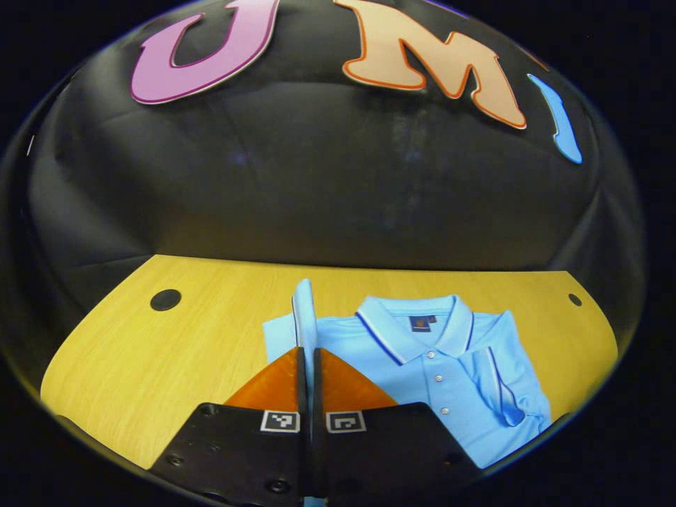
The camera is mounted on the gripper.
[request] 10 cm — is the spot at pixel column 337, row 206 closer than that to the camera? Reply YES or NO.
[reply] NO.
[request] 15 cm — is the spot at pixel column 360, row 321 closer than that to the camera? Reply YES or NO.
[reply] NO.
[request] 10 cm — is the spot at pixel column 470, row 396 closer than that to the camera? Reply YES or NO.
[reply] NO.
